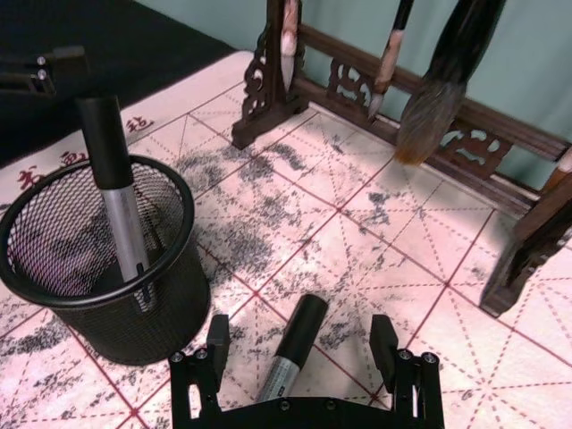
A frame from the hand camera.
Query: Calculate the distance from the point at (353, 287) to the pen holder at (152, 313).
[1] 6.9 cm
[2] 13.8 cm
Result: 2
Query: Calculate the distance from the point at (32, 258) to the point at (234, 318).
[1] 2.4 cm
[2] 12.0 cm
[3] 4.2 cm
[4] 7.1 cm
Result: 2
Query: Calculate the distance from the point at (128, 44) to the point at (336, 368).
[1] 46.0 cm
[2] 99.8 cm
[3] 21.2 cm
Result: 1
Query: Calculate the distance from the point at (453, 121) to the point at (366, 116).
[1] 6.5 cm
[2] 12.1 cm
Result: 1
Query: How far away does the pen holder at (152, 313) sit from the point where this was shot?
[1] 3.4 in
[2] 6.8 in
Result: 2
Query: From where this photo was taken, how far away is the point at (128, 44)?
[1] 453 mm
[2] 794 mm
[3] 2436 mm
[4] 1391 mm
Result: 1
